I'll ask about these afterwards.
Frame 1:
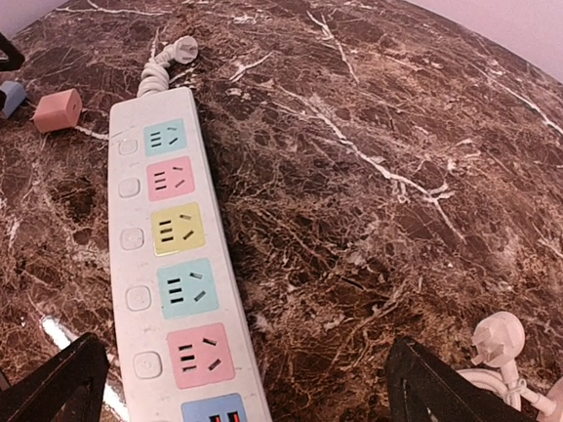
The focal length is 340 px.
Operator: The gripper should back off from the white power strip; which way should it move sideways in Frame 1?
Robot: right
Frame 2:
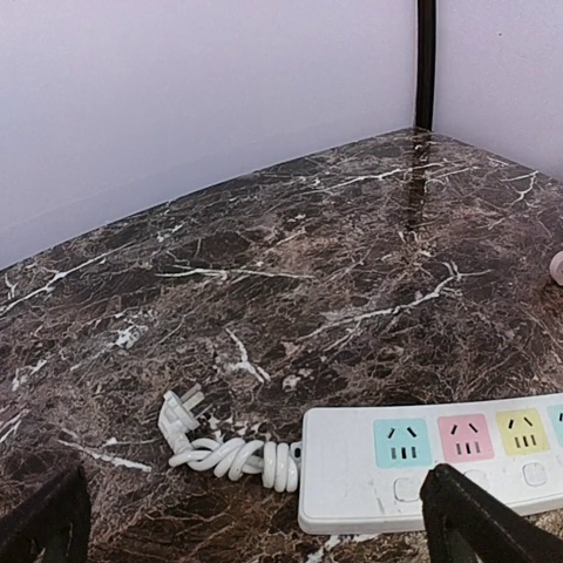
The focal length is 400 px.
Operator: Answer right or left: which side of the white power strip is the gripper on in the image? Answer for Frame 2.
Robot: left
